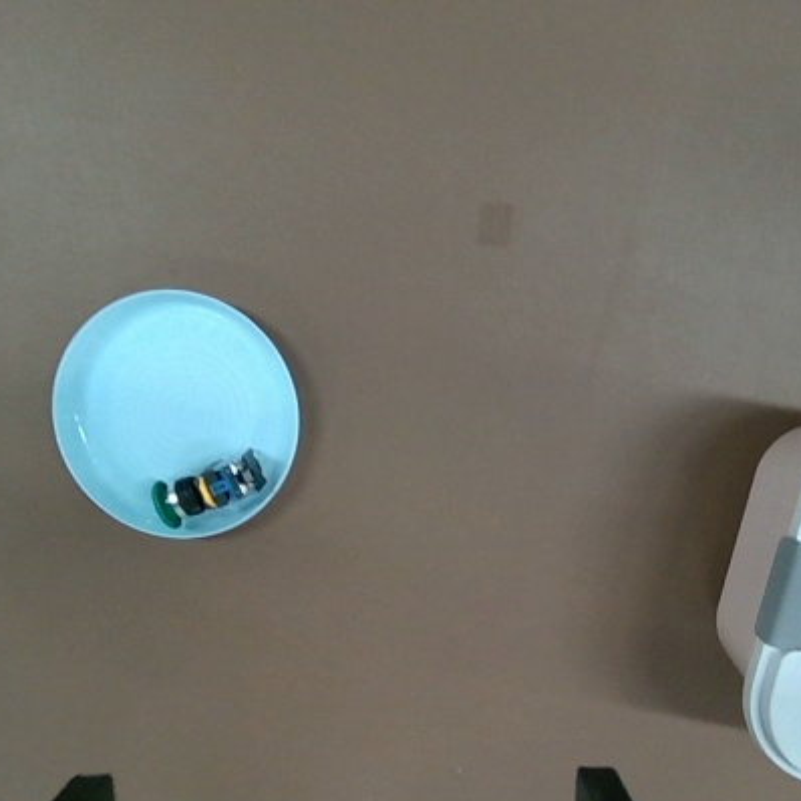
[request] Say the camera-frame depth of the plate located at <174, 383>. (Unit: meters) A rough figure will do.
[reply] 0.59m
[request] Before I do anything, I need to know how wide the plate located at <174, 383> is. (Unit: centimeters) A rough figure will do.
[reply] 19cm
